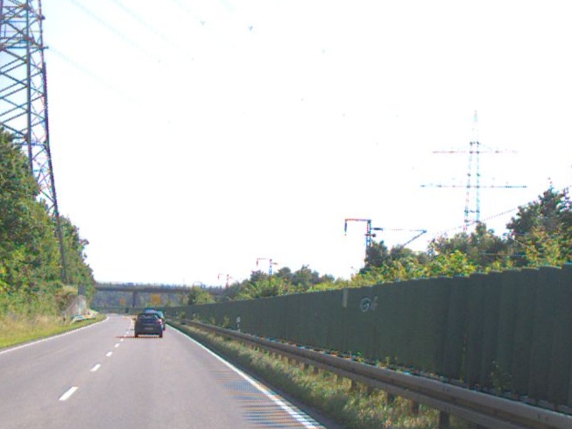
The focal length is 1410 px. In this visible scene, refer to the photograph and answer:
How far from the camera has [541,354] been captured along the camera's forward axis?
13.3 metres

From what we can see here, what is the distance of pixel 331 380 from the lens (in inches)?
1110

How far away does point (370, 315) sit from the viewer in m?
24.1

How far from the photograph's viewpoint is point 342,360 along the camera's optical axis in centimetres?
2478

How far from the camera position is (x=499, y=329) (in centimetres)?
1511

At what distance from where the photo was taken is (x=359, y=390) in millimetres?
24957

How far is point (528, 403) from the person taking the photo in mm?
13687

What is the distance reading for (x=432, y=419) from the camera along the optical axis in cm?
1806

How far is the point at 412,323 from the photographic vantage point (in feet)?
65.4

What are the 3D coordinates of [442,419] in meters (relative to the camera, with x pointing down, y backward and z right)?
(2.42, -17.53, 1.93)
